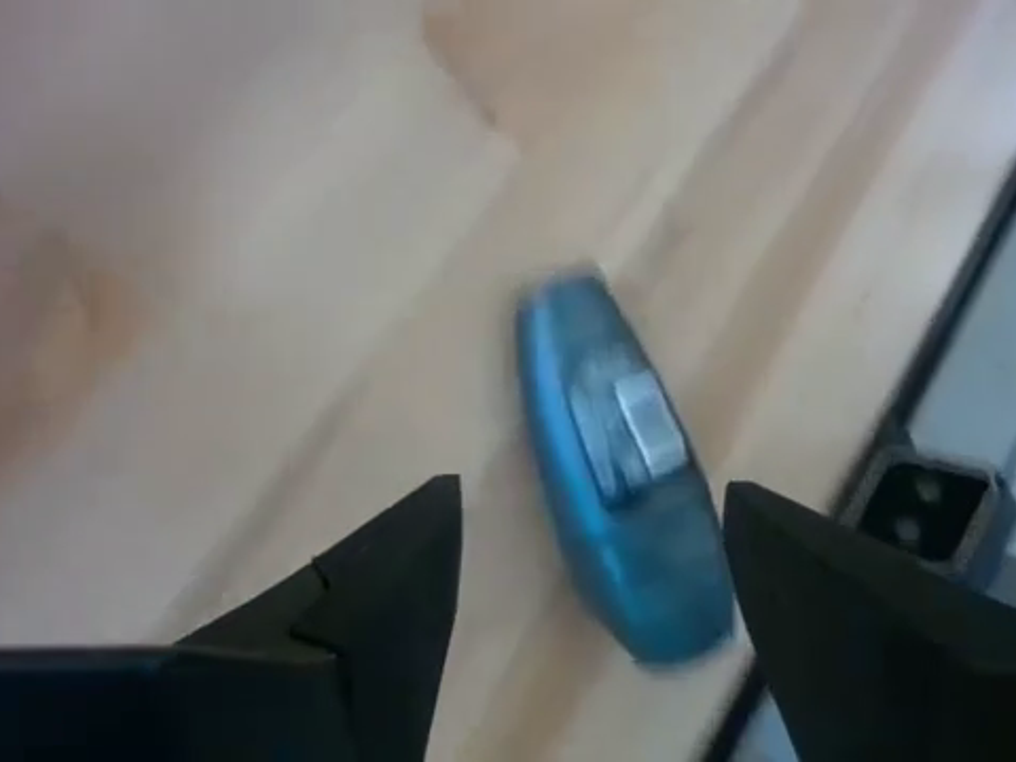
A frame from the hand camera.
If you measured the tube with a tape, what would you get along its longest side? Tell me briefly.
Roughly 11.3 centimetres at its longest.

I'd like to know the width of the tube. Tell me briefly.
4.1 centimetres

